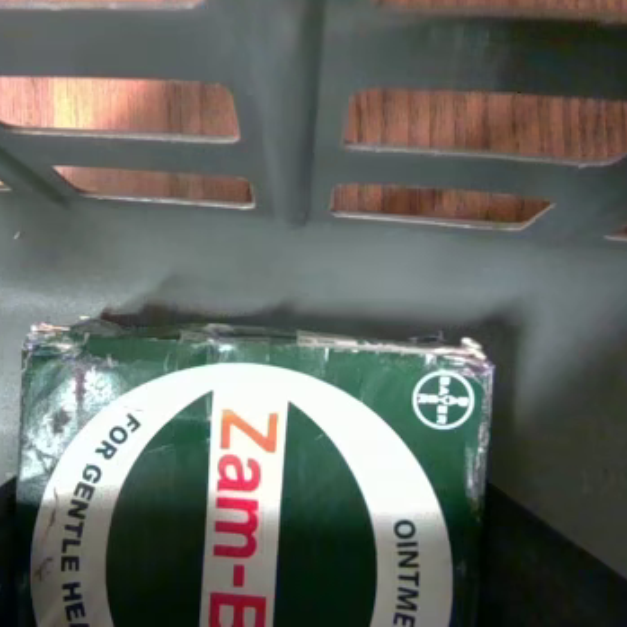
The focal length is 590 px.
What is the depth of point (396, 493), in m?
0.079
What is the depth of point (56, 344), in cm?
8.3
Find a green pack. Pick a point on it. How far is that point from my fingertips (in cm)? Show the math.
Where the fingertips would meet: pixel (232, 511), depth ≈ 9.5 cm
Green pack: pixel (252, 471), depth ≈ 8.1 cm
Forward = object depth - fingertip depth = 8.1 - 9.5 = -1.4 cm
Right of the fingertips ≈ 0.3 cm
Down from the fingertips ≈ -1.1 cm
Straight-line distance = sqrt(forward^2 + right^2 + down^2) = sqrt((-1.4)^2 + 0.3^2 + (-1.1)^2) = 1.8 cm
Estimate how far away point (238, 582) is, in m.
0.080
